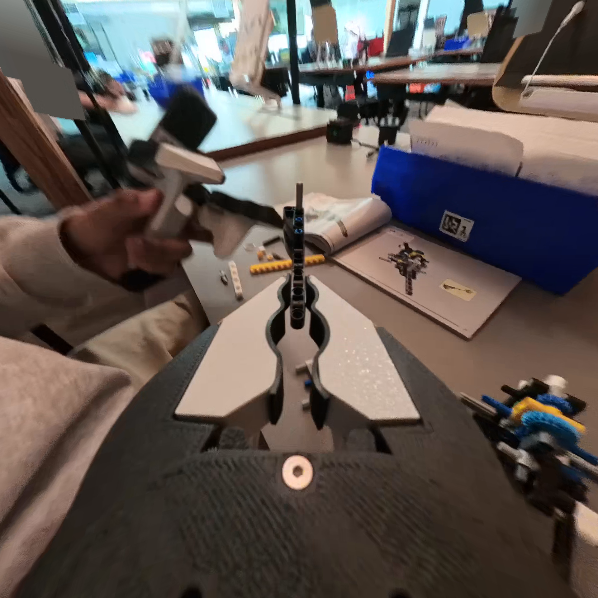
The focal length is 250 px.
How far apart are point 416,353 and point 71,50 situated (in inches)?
36.69

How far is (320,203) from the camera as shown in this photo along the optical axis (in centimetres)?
46.8

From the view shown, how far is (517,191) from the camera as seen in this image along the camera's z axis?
0.252 metres

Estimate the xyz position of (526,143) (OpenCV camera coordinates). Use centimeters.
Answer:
(21.0, -14.3, 23.2)

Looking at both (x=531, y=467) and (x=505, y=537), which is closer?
(x=505, y=537)

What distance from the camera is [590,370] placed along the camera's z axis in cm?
20.9

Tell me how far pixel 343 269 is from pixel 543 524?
26.5cm

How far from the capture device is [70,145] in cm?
173.0

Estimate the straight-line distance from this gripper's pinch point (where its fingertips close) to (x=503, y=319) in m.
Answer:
0.231

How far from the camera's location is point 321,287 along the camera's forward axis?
0.120 metres

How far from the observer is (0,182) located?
9.904 feet

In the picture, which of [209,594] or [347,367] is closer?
[209,594]

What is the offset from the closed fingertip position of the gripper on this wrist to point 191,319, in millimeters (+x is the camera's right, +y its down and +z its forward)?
(-147, 42, 190)

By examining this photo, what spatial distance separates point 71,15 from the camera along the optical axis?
3.369m

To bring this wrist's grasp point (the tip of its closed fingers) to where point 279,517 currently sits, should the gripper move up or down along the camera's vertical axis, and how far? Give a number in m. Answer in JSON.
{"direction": "down", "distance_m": 0.053}

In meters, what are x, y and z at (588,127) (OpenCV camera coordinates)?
(0.240, -0.142, 0.208)

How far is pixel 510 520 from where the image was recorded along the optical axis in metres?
0.047

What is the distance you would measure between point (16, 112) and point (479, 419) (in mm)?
2033

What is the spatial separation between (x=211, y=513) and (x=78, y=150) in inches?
98.85

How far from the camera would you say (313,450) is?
0.184 meters

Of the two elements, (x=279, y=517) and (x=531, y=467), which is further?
(x=531, y=467)

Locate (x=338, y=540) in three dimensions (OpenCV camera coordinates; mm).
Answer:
(6, 40, 41)

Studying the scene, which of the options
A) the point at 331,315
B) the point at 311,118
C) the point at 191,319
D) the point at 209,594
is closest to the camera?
the point at 209,594

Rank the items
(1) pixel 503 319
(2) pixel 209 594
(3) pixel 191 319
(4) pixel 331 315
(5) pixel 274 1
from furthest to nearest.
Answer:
(5) pixel 274 1, (3) pixel 191 319, (1) pixel 503 319, (4) pixel 331 315, (2) pixel 209 594

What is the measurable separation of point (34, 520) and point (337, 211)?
16.79 inches

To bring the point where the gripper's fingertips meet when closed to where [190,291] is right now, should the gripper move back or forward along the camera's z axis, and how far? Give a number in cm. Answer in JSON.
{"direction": "forward", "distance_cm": 23.7}

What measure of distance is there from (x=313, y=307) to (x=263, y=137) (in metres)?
0.818
